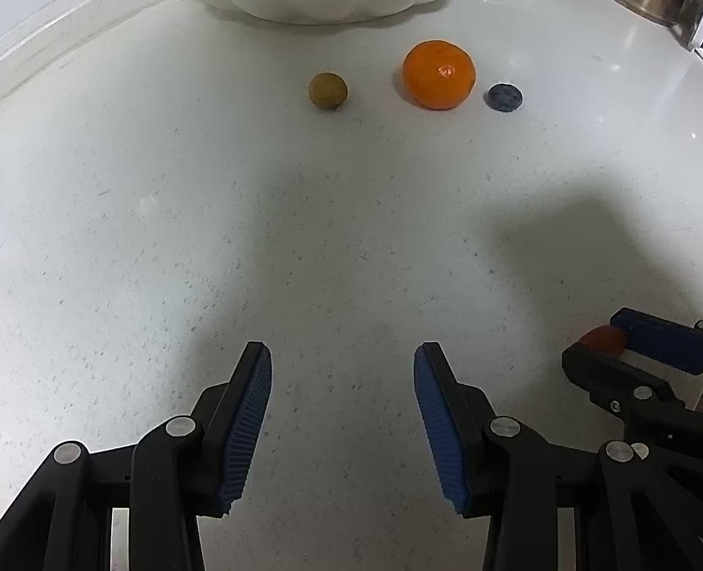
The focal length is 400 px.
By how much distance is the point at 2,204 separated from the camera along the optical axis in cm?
20.5

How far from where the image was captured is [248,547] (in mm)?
130

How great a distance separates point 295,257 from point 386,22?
22.8cm

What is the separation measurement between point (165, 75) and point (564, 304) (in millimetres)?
310

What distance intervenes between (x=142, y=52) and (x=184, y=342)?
0.897 feet

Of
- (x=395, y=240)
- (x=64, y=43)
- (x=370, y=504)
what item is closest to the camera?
(x=370, y=504)

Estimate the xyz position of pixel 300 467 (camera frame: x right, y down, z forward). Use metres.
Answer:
(-0.020, 0.072, 0.145)

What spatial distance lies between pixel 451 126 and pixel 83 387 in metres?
0.247

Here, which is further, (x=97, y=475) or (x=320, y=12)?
(x=320, y=12)

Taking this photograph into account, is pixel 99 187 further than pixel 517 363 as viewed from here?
Yes

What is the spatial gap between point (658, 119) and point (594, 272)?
7.29 inches

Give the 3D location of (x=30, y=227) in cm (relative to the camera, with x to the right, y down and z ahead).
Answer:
(-20.9, -3.3, 19.5)

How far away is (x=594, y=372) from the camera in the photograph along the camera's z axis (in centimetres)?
13.3

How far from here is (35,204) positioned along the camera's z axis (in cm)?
20.3

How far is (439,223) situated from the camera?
0.190 metres

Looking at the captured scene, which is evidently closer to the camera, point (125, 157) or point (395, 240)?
point (395, 240)

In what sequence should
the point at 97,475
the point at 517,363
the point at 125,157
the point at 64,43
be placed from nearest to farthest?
1. the point at 97,475
2. the point at 517,363
3. the point at 125,157
4. the point at 64,43

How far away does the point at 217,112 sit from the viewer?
228mm

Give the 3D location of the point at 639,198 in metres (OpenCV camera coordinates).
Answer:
(0.182, -0.050, 0.198)

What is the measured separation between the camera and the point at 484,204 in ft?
0.639

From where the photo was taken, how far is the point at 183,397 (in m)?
0.156

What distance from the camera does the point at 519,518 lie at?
54 millimetres

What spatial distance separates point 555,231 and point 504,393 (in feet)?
0.298
